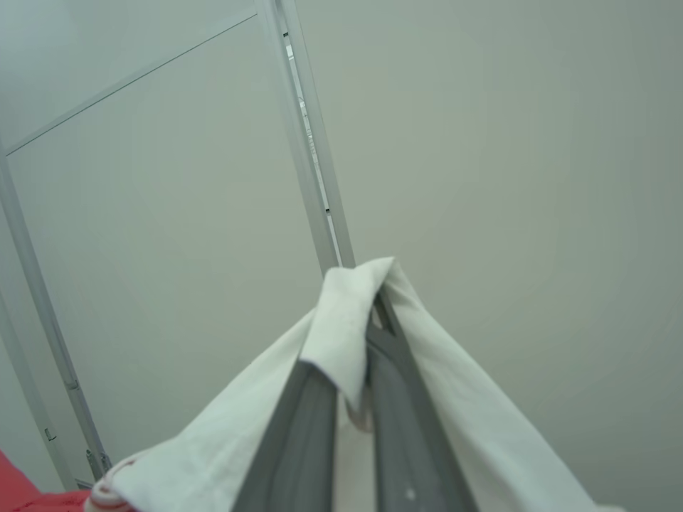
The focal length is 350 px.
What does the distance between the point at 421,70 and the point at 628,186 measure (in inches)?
12.02

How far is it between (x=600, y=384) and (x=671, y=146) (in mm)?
325

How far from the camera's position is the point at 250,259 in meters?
0.621

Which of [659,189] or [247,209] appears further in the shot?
[247,209]

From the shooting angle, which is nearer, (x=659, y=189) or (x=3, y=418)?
(x=659, y=189)

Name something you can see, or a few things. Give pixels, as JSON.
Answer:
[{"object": "garment", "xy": [207, 456]}]

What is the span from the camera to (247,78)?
0.557 m

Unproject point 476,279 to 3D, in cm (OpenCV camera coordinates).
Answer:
(19.6, 3.6, 50.9)

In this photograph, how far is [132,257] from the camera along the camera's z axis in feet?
2.290

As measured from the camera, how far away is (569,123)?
438 millimetres

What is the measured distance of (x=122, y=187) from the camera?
0.674 meters

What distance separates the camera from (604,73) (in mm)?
416

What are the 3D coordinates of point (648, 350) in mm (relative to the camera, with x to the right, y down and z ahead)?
(414, 128, 459)

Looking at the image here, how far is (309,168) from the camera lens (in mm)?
554

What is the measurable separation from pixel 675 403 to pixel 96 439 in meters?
1.169

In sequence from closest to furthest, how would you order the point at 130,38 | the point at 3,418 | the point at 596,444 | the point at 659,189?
the point at 659,189 → the point at 596,444 → the point at 130,38 → the point at 3,418

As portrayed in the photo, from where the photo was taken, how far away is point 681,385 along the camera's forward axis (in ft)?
1.489

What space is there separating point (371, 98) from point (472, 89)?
137mm
